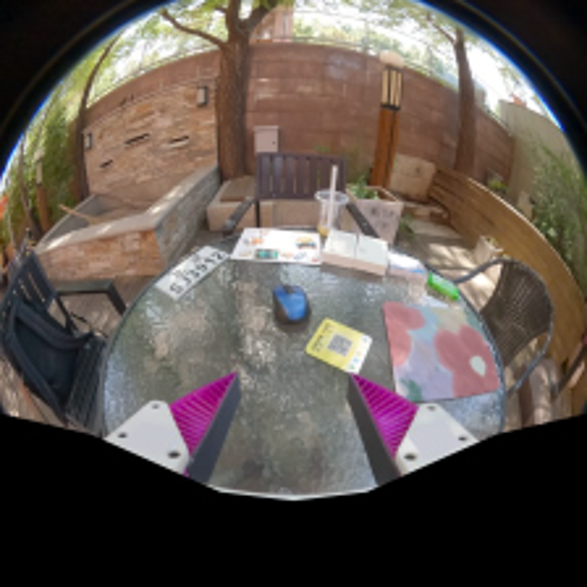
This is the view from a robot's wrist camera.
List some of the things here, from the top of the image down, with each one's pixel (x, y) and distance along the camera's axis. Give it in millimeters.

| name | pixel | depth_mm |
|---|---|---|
| outdoor chair | [279, 174] | 1084 |
| stone planter | [383, 216] | 1665 |
| clear plastic cup | [328, 218] | 573 |
| white box | [339, 247] | 518 |
| white box | [370, 255] | 505 |
| white license plate | [195, 268] | 479 |
| green plastic object | [433, 281] | 462 |
| blue computer mouse | [292, 305] | 374 |
| yellow QR code card | [339, 344] | 356 |
| floral placemat | [436, 352] | 340 |

